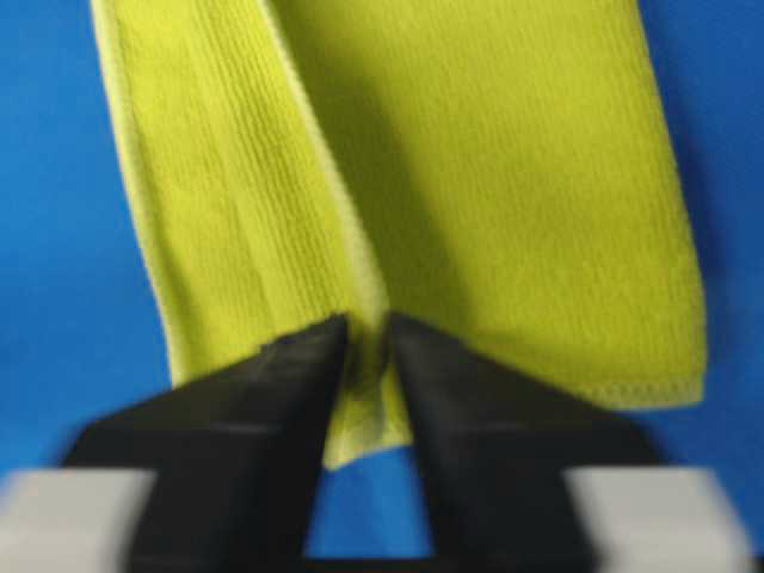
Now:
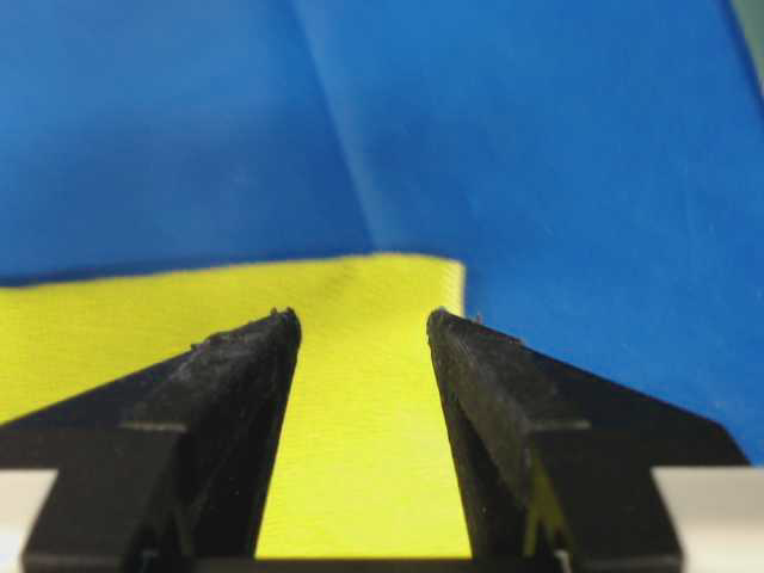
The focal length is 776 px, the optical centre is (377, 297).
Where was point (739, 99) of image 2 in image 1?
out of view
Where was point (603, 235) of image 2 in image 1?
out of view
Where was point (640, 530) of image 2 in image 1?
on the gripper
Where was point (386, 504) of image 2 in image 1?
out of view
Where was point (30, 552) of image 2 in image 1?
on the gripper
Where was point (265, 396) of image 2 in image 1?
on the gripper
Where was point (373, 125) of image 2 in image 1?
out of view
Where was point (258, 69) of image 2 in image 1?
out of view
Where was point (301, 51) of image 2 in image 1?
out of view
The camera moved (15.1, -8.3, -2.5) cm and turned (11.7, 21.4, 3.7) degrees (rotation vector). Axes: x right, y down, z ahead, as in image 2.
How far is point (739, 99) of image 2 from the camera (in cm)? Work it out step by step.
In image 1: out of view, so can't triangulate
Depth by eye: about 33.2 cm
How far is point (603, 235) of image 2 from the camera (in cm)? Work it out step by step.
In image 1: out of view, so can't triangulate
Depth by eye: about 30.8 cm
